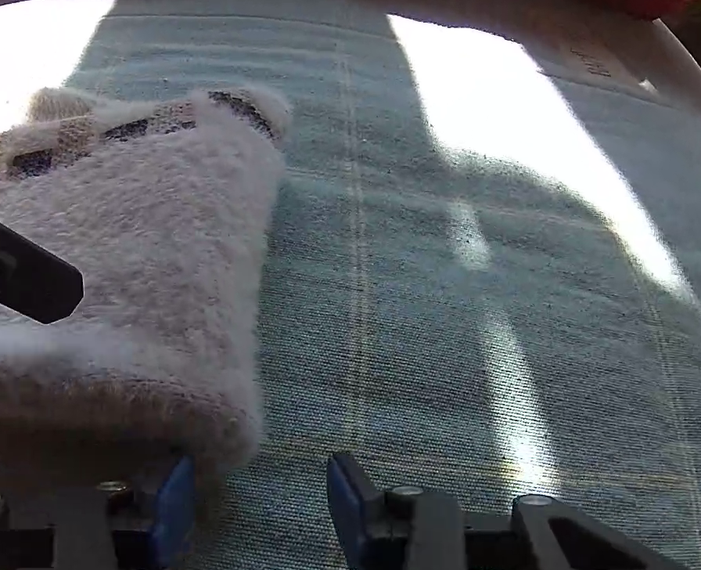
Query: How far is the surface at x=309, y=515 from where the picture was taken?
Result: about 179 mm
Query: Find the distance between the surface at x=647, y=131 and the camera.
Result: about 424 mm
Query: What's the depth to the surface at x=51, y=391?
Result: about 138 mm
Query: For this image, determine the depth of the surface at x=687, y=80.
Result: about 552 mm
